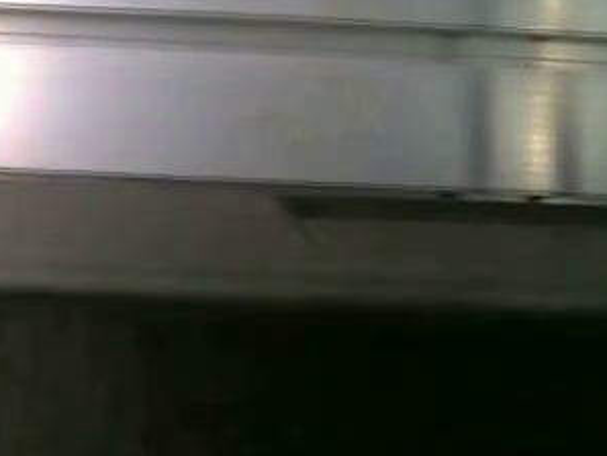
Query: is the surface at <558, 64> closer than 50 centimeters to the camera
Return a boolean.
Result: true
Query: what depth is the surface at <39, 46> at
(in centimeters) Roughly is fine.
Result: 20 centimeters
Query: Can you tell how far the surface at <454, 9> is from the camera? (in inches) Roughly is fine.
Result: 8 inches
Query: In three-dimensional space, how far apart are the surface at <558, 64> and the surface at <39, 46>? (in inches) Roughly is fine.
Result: 5 inches
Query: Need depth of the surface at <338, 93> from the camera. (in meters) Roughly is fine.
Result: 0.21 meters
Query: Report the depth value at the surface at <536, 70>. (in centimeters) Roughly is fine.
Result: 21 centimeters
